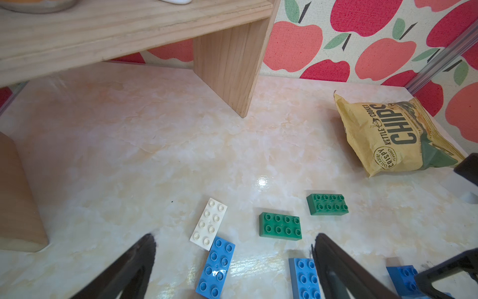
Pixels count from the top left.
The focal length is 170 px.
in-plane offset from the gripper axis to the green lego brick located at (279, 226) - right: 6.9 centimeters / down: 13.6 centimeters
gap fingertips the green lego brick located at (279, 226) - 19.3 centimeters
